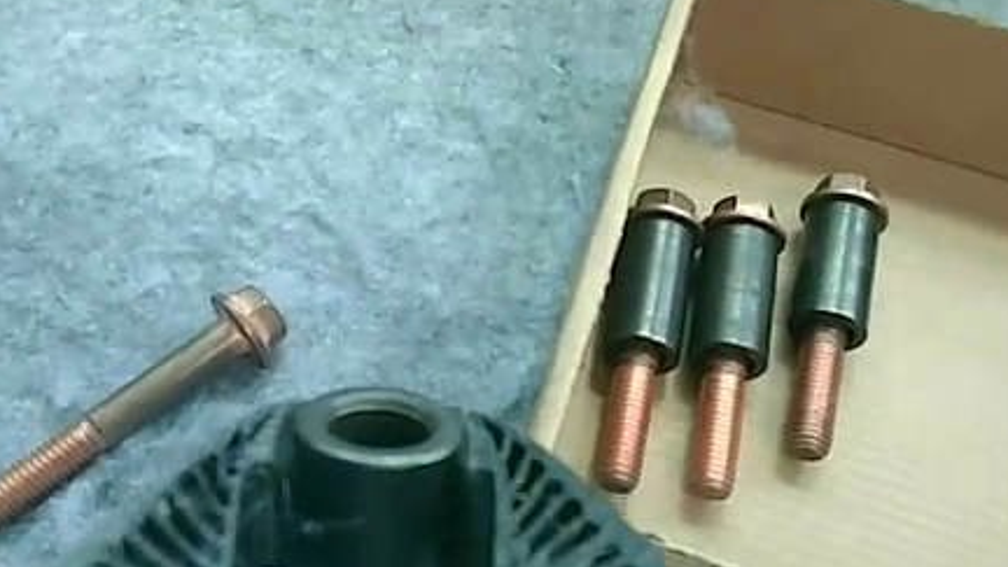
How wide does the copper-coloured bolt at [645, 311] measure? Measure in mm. About 17 mm
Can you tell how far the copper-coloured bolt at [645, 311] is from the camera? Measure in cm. About 23.3 cm
